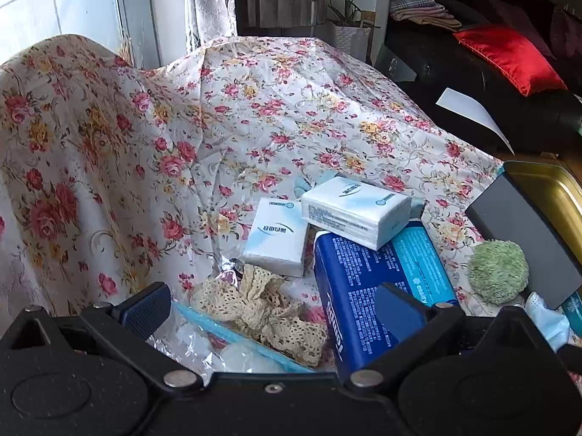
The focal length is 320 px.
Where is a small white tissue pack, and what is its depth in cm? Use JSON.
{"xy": [367, 215], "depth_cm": 20.6}
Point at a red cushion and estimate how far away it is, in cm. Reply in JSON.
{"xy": [497, 44], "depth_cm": 85.6}
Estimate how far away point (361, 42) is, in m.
0.939
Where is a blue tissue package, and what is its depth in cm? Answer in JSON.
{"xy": [348, 271], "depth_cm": 21.2}
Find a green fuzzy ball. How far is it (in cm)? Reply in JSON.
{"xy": [497, 267], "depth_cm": 22.2}
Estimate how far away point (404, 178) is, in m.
0.361
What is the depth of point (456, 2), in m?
1.425
